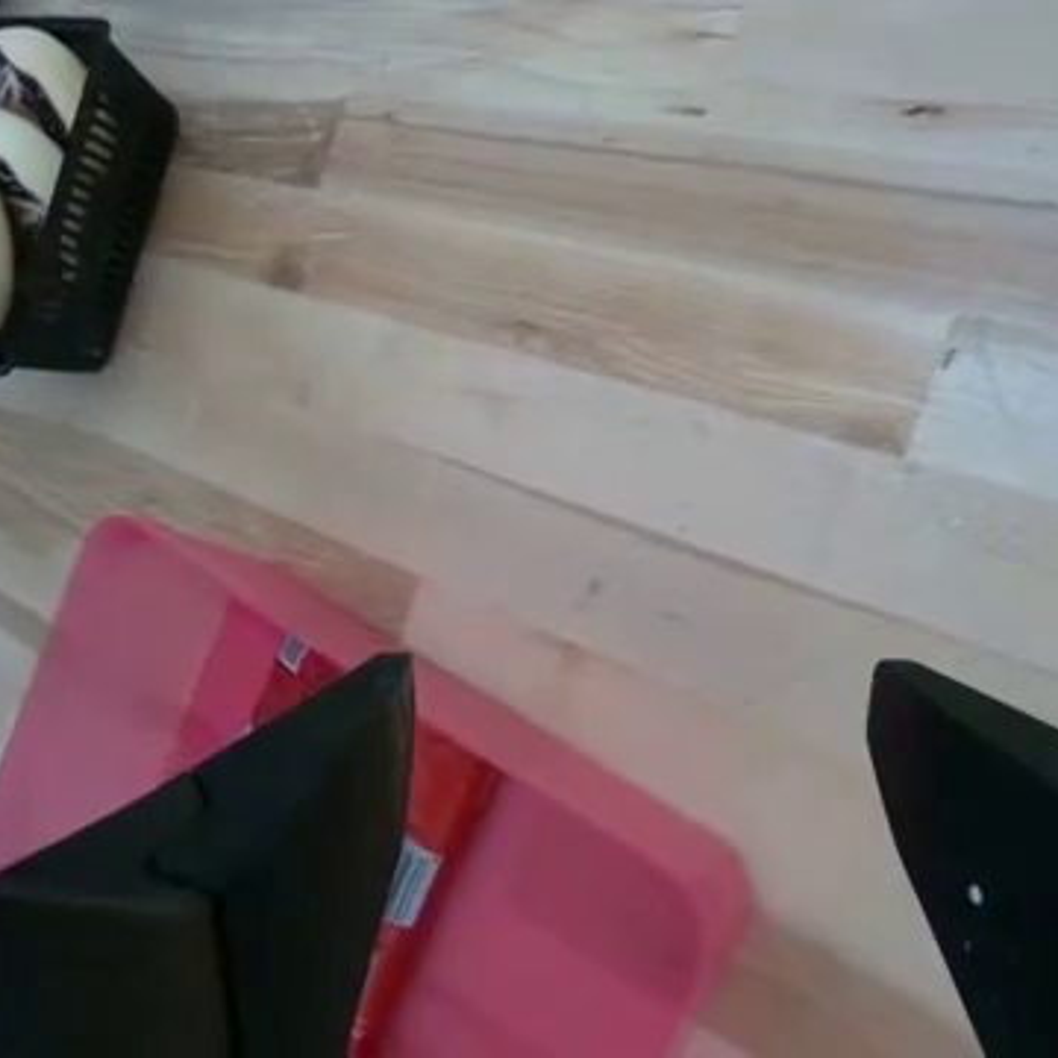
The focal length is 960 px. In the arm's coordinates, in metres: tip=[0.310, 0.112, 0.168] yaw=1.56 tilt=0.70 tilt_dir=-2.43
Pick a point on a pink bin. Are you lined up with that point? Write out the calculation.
Pink bin: pixel (598, 897)
Going straight down, the gripper lands at: (916, 682)
Error right in the picture: about -0.097 m
Error up in the picture: about -0.067 m
Picture right, in the arm's axes = (cos(yaw), sin(yaw)) = (cos(1.56), sin(1.56)) = (0.011, 1.000)
Picture up, in the arm's axes = (-sin(yaw), cos(yaw)) = (-1.000, 0.011)
Move = error right * picture right + error up * picture up = -0.097 * (0.011, 1.000) + (-0.067) * (-1.000, 0.011) = (0.066, -0.098) m
Target = tip + move = (0.310, 0.112) + (0.066, -0.098) = (0.376, 0.014) m
Distance to move = sqrt(0.066^2 + (-0.098)^2) = 0.118 m
Lined up (within 0.02 m)? 0.118 >= 0.02, so no
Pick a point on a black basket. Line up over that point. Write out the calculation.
Black basket: pixel (74, 274)
Going straight down, the gripper lands at: (916, 682)
Error right in the picture: about -0.334 m
Error up in the picture: about 0.175 m
Picture right, in the arm's axes = (cos(yaw), sin(yaw)) = (cos(1.56), sin(1.56)) = (0.011, 1.000)
Picture up, in the arm's axes = (-sin(yaw), cos(yaw)) = (-1.000, 0.011)
Move = error right * picture right + error up * picture up = -0.334 * (0.011, 1.000) + 0.175 * (-1.000, 0.011) = (-0.179, -0.332) m
Target = tip + move = (0.310, 0.112) + (-0.179, -0.332) = (0.131, -0.220) m
Distance to move = sqrt((-0.179)^2 + (-0.332)^2) = 0.377 m
Already lined up (within 0.02 m)? 0.377 >= 0.02, so no
